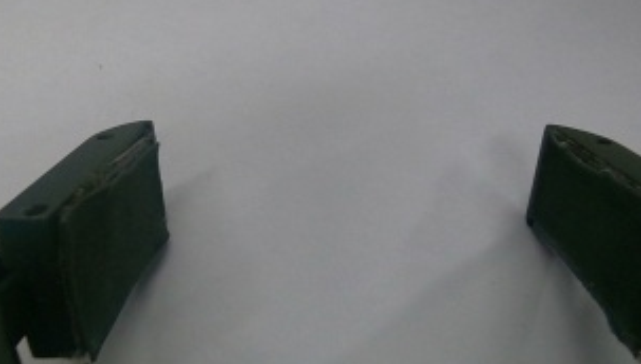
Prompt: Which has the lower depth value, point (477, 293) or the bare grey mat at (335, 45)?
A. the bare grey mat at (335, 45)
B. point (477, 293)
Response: B

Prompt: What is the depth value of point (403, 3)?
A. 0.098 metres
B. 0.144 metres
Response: B

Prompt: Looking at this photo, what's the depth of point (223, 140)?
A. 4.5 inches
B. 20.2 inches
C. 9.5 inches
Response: A

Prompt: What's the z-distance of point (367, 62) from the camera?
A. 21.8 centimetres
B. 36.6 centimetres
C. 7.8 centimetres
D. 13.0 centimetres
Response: D

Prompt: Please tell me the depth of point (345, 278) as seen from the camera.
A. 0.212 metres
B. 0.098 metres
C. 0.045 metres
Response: B

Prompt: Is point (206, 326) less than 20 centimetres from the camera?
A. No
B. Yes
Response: B

